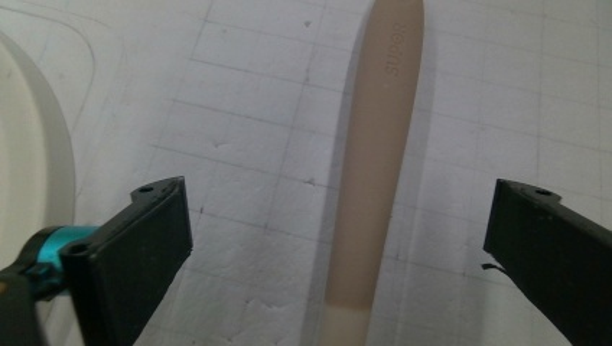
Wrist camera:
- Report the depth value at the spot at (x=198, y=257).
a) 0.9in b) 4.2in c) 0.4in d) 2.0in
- b
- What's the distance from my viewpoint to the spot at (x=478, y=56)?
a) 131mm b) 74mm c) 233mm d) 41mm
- a
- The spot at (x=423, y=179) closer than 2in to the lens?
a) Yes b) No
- b
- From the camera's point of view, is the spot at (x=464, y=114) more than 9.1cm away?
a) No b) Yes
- b
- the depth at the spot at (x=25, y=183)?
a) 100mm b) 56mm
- a
